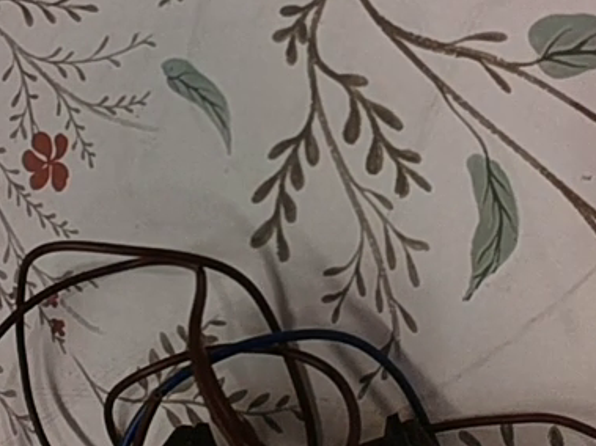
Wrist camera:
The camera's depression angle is 82°.
